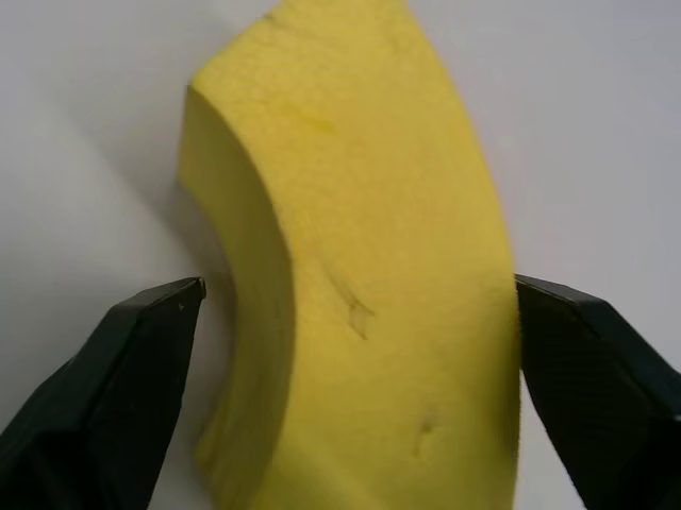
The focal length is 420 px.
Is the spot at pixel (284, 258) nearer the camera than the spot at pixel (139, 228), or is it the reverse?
The spot at pixel (284, 258)
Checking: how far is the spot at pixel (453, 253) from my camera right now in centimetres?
Approximately 7.6 centimeters
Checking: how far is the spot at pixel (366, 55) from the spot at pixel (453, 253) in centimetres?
Approximately 3.9 centimeters
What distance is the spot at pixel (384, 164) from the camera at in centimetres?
Approximately 7.2 centimeters
